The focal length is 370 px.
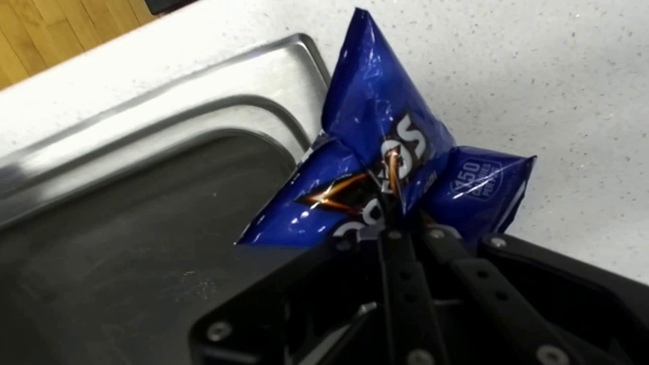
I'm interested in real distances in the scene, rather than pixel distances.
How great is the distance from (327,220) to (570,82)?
0.23m

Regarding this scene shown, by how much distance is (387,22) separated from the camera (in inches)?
9.90

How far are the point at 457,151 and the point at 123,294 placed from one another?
1.415ft

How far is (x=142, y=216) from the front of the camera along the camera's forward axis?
40.9cm

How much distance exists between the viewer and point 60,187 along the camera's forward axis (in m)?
0.27

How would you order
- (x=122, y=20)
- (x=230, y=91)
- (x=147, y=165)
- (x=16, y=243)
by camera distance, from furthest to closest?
(x=122, y=20), (x=16, y=243), (x=147, y=165), (x=230, y=91)

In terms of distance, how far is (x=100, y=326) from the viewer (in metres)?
0.44

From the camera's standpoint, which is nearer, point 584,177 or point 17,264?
point 584,177

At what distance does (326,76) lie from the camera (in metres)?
0.26

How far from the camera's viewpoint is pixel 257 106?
26.1 cm

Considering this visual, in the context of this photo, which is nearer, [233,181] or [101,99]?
[101,99]

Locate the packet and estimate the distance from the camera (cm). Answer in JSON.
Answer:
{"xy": [380, 96], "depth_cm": 14.7}

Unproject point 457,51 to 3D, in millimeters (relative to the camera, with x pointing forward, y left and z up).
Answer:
(258, -90, 89)

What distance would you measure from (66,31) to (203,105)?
1066 millimetres

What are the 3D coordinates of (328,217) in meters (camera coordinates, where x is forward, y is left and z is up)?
(0.153, 0.000, -0.016)

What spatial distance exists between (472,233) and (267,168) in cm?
27.8

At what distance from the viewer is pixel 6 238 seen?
0.39 meters

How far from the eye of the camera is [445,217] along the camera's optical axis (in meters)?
0.15
